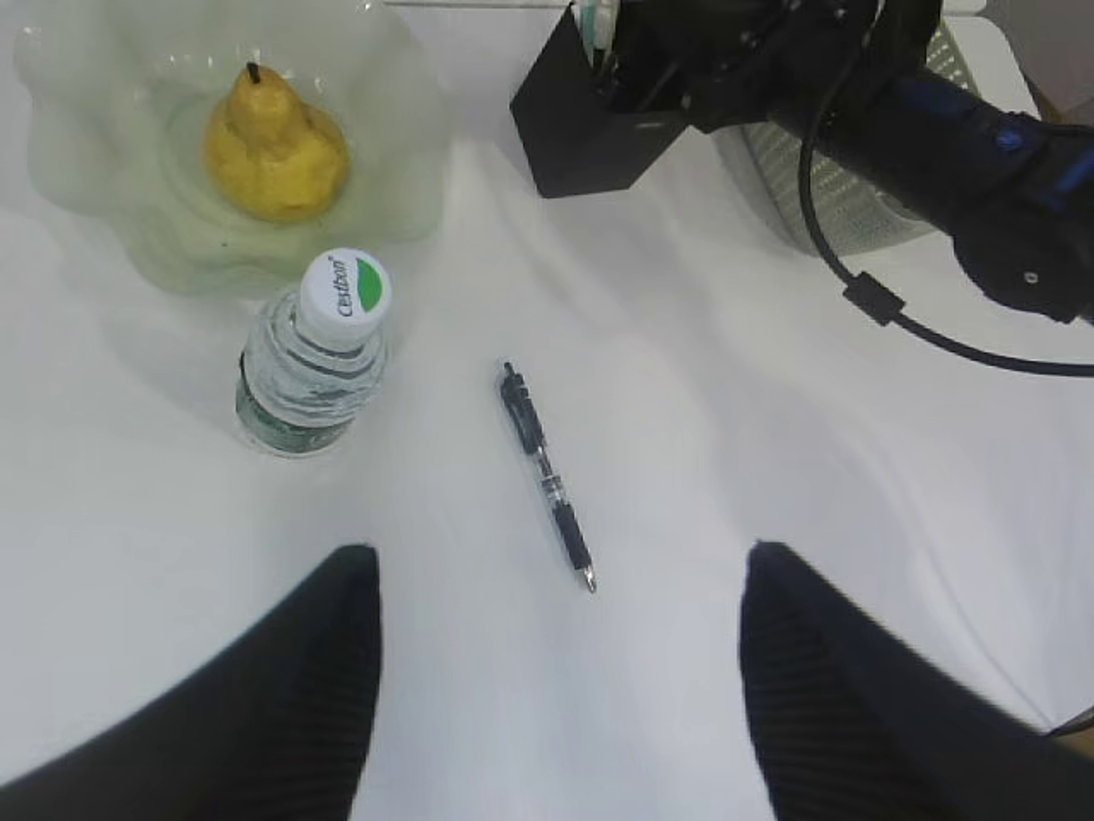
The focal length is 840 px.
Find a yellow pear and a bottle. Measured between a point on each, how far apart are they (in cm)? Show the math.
Yellow pear: pixel (276, 153), depth ≈ 43.7 cm
Bottle: pixel (313, 360), depth ≈ 33.2 cm
Difference in the image plane ≈ 12.0 cm
Depth difference = 43.7 - 33.2 = 10.5 cm
Distance = √(difference in the image plane² + depth difference²) = √(12.0² + 10.5²) = 15.9 cm
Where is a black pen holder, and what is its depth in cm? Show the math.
Position in the image: (583, 146)
Edge pixels: (527, 77), (638, 178)
Size in pixels = √((638 - 527)² + (178 - 77)²) = 150 px
Actual size ≈ 10.0 cm
Distance from the camera = focal length × actual size / size in pixels = 840 × 10.0 / 150 = 56.0 cm
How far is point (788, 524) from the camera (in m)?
0.572
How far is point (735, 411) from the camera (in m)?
0.582
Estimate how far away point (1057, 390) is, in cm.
71.9
